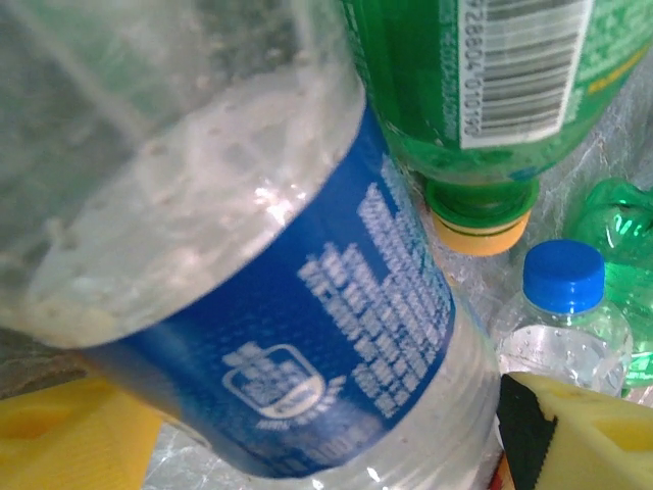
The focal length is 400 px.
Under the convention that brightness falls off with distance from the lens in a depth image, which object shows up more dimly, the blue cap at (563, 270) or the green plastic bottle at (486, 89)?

the blue cap

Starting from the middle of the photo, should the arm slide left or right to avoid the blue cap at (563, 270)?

left

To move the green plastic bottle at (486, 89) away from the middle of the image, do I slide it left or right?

right

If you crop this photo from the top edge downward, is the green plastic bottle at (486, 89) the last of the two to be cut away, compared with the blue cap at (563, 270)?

no

